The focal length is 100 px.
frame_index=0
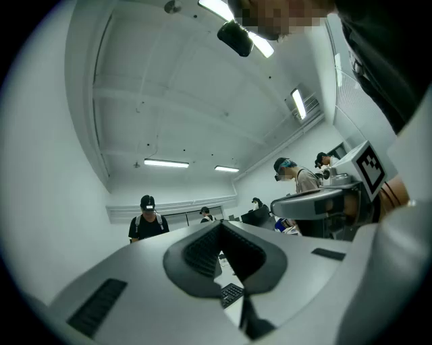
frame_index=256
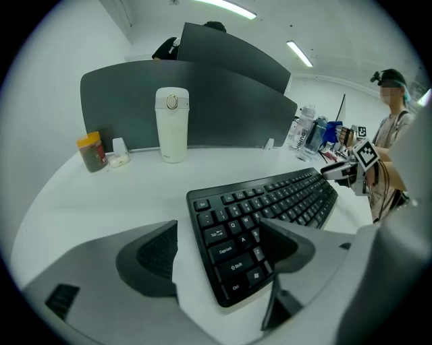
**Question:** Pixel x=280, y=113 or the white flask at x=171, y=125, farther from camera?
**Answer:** Pixel x=280, y=113.

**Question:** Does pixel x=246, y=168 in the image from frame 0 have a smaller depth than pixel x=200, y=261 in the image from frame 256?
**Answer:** Nope.

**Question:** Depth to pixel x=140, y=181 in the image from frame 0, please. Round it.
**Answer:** 296 cm.

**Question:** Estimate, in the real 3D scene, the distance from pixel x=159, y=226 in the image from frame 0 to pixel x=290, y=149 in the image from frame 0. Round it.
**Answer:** 436 cm.

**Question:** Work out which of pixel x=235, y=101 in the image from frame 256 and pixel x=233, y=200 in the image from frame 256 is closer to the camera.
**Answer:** Pixel x=233, y=200 in the image from frame 256.

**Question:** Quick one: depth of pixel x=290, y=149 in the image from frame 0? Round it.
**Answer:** 326 cm.

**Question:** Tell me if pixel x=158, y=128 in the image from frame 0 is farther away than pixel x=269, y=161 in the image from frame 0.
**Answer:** Nope.

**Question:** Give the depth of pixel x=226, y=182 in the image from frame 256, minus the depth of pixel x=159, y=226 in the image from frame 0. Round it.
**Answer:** -83 cm.

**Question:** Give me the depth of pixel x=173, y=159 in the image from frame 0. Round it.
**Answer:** 321 cm.

